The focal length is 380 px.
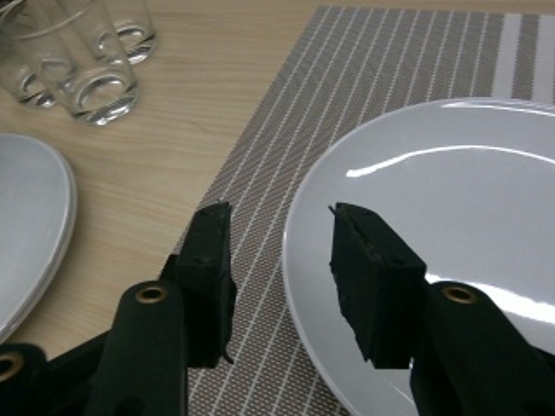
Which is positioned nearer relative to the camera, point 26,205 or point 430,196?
point 430,196

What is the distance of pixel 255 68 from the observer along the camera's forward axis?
12.33 inches

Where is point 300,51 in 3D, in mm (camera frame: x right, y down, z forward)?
(19, -132, 318)

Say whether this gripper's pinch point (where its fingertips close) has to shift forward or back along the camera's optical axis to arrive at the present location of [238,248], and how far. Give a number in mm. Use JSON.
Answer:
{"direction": "forward", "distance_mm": 104}

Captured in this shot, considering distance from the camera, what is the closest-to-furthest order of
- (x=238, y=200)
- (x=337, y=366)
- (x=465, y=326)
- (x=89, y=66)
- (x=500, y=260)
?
(x=465, y=326)
(x=337, y=366)
(x=500, y=260)
(x=238, y=200)
(x=89, y=66)

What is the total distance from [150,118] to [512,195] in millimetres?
251

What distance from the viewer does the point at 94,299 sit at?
210 millimetres

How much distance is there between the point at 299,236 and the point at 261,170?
68 millimetres

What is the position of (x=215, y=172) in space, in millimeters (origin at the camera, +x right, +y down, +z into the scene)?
(-42, -24, 253)

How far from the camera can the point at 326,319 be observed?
17.5 cm

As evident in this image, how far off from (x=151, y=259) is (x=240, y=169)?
8.2cm

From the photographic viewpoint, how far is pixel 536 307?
0.174 meters

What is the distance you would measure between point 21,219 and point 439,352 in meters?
0.271

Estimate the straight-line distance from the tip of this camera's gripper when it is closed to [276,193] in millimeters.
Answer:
124

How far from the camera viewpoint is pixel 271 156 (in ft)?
0.834

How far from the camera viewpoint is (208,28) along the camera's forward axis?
1.189 ft

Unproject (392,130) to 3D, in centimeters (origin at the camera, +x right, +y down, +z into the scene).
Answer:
(6.9, -4.7, 23.2)

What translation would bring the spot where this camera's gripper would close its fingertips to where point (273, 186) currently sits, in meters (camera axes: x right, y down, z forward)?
(-0.003, -0.020, 0.126)

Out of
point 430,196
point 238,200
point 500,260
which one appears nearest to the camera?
point 500,260

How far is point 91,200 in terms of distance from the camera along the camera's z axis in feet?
0.833

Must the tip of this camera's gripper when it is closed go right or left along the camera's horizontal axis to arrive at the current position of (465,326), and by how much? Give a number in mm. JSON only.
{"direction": "right", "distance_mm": 30}

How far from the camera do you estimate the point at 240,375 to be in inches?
6.97

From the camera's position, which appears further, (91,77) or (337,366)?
(91,77)

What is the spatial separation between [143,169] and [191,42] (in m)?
0.157

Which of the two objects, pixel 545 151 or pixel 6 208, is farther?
pixel 6 208

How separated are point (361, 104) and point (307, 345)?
0.581 ft

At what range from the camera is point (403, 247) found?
7.8 cm
